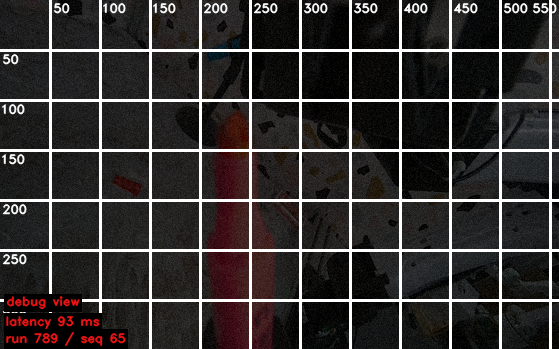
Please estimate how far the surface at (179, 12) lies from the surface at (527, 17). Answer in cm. 76.5 cm
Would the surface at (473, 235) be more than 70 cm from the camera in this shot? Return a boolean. false
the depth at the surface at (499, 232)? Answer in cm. 33.0 cm
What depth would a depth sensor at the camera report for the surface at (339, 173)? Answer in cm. 67.0 cm
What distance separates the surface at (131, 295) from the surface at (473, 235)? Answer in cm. 41.4 cm
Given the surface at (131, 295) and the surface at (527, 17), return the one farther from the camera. the surface at (131, 295)
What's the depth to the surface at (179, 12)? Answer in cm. 66.7 cm
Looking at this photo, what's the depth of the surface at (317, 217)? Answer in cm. 70.0 cm
